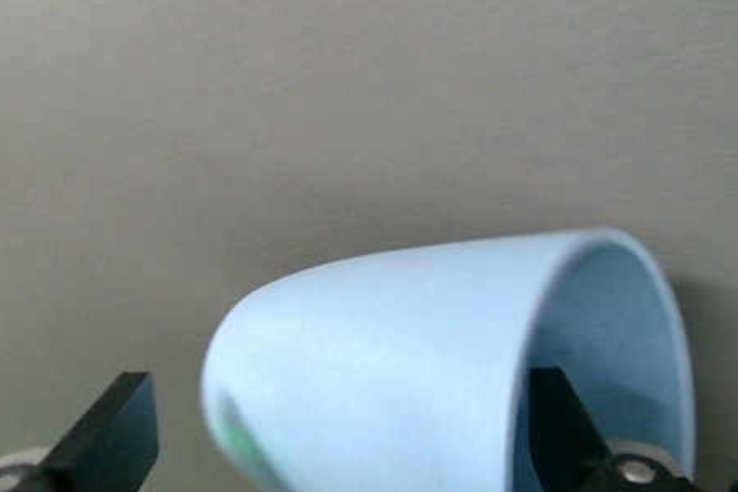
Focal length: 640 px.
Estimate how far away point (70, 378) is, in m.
0.312
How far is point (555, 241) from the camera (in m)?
0.136
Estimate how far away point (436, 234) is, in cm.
19.3
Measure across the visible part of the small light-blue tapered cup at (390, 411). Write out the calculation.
Real size ≈ 11.1 cm
Endpoints: (214, 435), (690, 372)
Size in the image = √((690 - 214)² + (435 - 372)²) = 480 px
